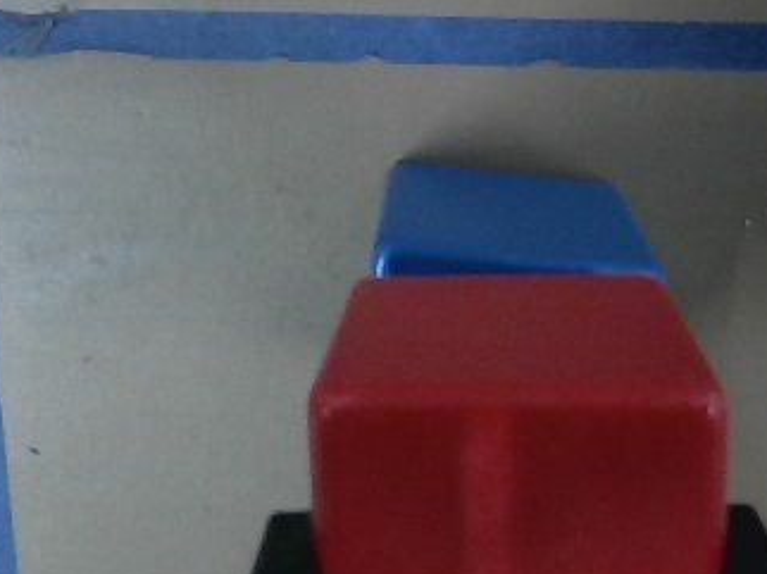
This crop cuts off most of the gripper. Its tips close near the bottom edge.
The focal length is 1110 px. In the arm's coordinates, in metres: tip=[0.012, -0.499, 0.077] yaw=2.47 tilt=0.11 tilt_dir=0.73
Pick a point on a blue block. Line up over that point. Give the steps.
Blue block: at (506, 222)
Going straight down, the gripper lands at: (508, 567)
Gap right in the picture ~ 0.002 m
Gap up in the picture ~ 0.039 m
Picture right, in the arm's axes = (cos(yaw), sin(yaw)) = (cos(2.47), sin(2.47)) = (-0.783, 0.622)
Picture up, in the arm's axes = (-sin(yaw), cos(yaw)) = (-0.622, -0.783)
Move = gap right * picture right + gap up * picture up = 0.002 * (-0.783, 0.622) + 0.039 * (-0.622, -0.783) = (-0.026, -0.029) m
Goal = tip + move = (0.012, -0.499) + (-0.026, -0.029) = (-0.014, -0.528) m
Length of the move = sqrt((-0.026)**2 + (-0.029)**2) = 0.039 m
Lined up before moving (within 0.02 m)? 0.039 >= 0.02, so no
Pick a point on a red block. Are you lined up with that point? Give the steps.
Red block: at (515, 529)
Going straight down, the gripper lands at: (508, 567)
Gap right in the picture ~ -0.001 m
Gap up in the picture ~ 0.019 m
Picture right, in the arm's axes = (cos(yaw), sin(yaw)) = (cos(2.47), sin(2.47)) = (-0.783, 0.622)
Picture up, in the arm's axes = (-sin(yaw), cos(yaw)) = (-0.622, -0.783)
Move = gap right * picture right + gap up * picture up = -0.001 * (-0.783, 0.622) + 0.019 * (-0.622, -0.783) = (-0.011, -0.015) m
Goal = tip + move = (0.012, -0.499) + (-0.011, -0.015) = (0.001, -0.514) m
Length of the move = sqrt((-0.011)**2 + (-0.015)**2) = 0.019 m
Lined up (within 0.02 m)? 0.019 < 0.02, so yes
